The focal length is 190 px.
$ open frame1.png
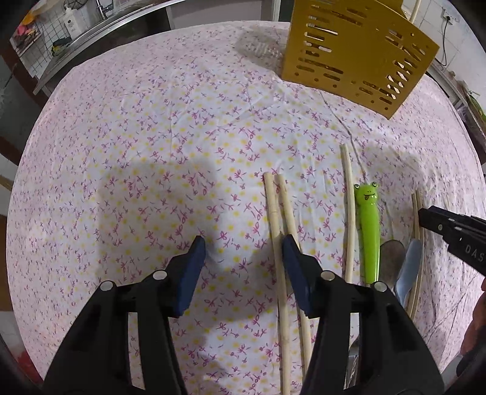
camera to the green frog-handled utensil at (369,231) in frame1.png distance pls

Around 11.8 centimeters

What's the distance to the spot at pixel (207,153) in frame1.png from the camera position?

Around 14.4 centimeters

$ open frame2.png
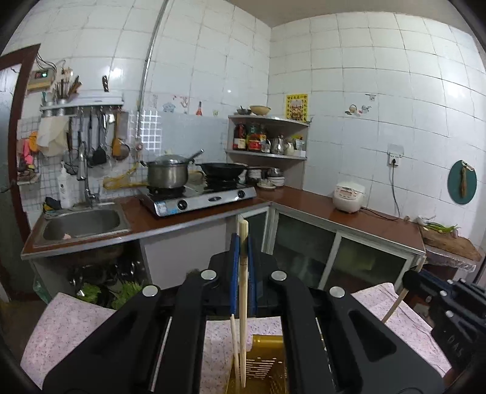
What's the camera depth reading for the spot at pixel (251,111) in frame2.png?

Around 153.2 centimeters

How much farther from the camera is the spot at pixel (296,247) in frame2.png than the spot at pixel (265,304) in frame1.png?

116.5 centimeters

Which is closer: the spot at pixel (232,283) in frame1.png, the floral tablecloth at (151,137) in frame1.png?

The spot at pixel (232,283) in frame1.png

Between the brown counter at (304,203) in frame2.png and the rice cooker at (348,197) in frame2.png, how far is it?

Around 34.0 centimeters

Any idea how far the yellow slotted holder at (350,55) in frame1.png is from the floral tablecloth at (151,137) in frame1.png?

Around 20.5 centimeters

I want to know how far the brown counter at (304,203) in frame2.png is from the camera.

Around 133.5 centimeters

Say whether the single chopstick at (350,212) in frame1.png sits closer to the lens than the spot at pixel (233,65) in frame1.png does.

Yes

